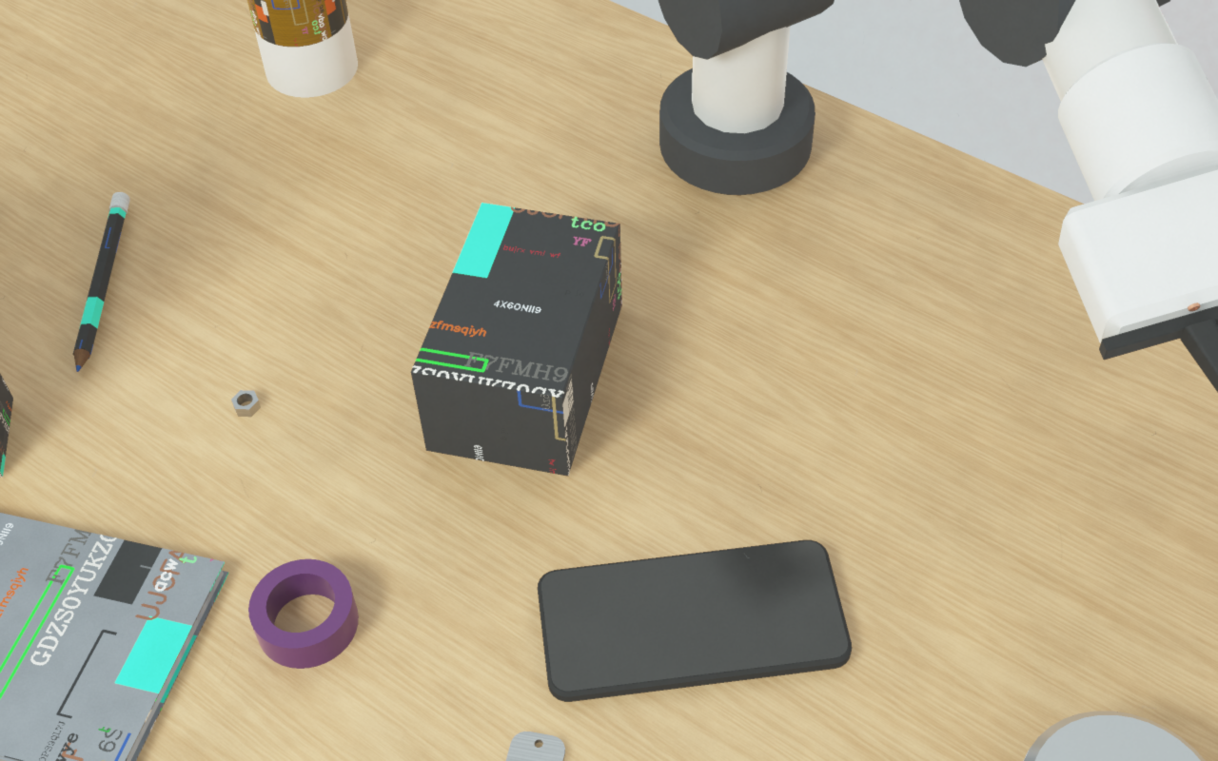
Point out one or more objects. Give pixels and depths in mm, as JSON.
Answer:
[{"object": "phone", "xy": [691, 620], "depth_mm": 700}, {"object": "pencil", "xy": [100, 279], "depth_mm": 849}]

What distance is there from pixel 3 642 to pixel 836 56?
1.765 m

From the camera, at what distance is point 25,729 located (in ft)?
2.198

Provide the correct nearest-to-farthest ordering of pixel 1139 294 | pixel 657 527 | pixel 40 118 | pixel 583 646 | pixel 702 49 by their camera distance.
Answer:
pixel 1139 294 < pixel 583 646 < pixel 657 527 < pixel 702 49 < pixel 40 118

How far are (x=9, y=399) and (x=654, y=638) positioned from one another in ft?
1.226

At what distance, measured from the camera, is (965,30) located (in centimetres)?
226.6

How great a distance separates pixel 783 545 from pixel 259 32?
474mm

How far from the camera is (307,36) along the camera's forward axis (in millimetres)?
926

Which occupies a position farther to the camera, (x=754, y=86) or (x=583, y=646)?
(x=754, y=86)

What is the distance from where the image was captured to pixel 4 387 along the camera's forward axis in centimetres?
79.3

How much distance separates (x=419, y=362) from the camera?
0.730m

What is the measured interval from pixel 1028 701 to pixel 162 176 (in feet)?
1.928

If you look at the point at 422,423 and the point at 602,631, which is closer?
the point at 602,631

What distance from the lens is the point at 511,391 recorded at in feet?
2.363

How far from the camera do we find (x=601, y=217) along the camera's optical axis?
0.885m

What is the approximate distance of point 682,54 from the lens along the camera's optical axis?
3.215 feet

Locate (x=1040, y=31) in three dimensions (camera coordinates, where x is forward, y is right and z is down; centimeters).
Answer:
(67.7, 19.5, -15.8)

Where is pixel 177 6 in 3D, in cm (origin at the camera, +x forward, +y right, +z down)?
(102.7, -29.6, -25.7)
